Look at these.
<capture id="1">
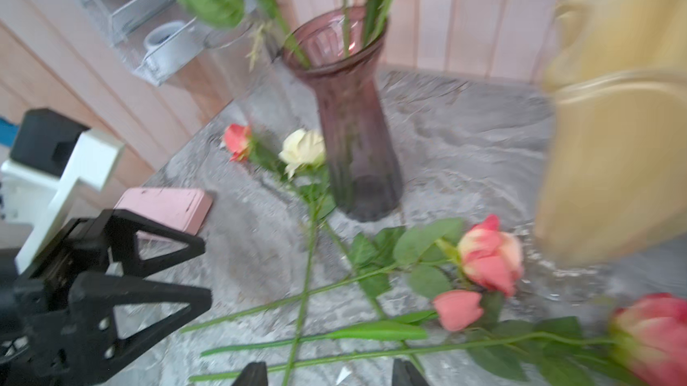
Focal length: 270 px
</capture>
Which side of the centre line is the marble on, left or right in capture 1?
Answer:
Right
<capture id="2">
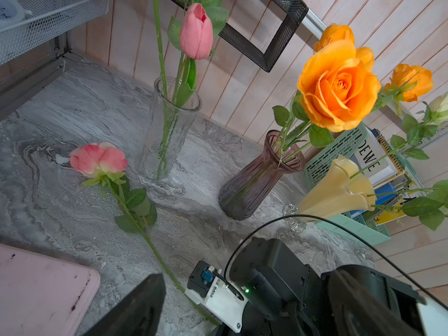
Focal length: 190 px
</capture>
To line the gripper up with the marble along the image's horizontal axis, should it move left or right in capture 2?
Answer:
Left
